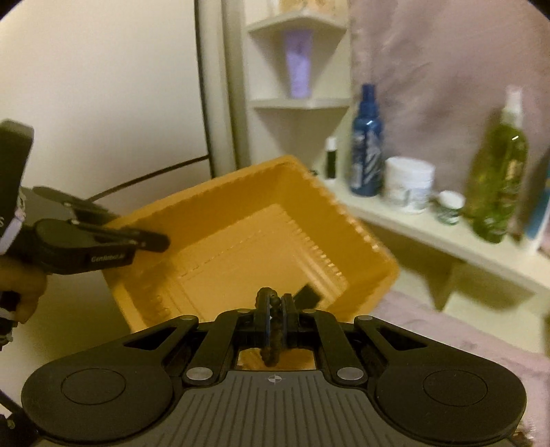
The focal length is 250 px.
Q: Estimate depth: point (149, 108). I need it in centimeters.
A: 42.4 cm
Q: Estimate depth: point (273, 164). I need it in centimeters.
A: 31.0 cm
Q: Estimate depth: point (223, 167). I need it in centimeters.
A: 56.2 cm
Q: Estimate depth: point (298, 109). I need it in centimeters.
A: 40.0 cm
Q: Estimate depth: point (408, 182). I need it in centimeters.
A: 25.7 cm
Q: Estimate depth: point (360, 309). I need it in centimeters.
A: 22.6 cm
